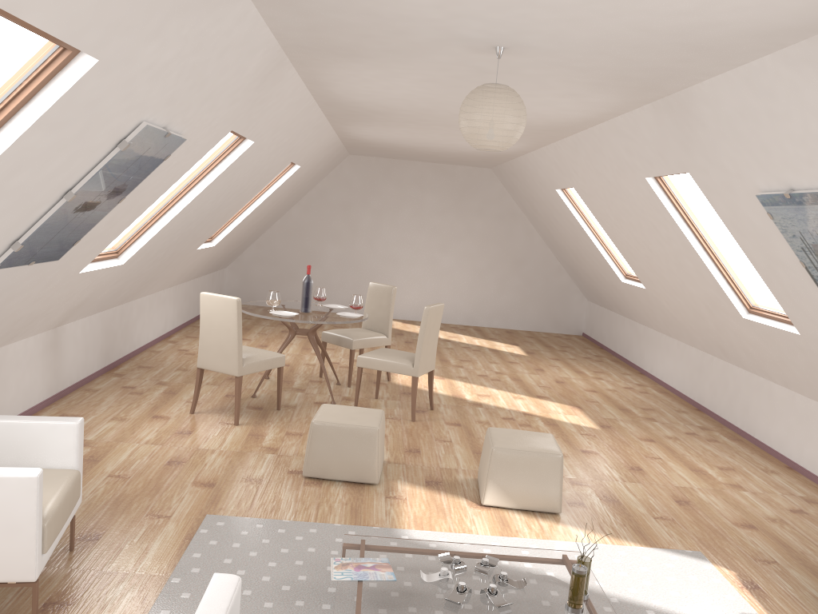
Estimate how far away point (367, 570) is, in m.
3.11
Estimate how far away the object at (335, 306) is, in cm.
693.5
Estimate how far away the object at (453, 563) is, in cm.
322.6
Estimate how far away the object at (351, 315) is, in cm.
649.1
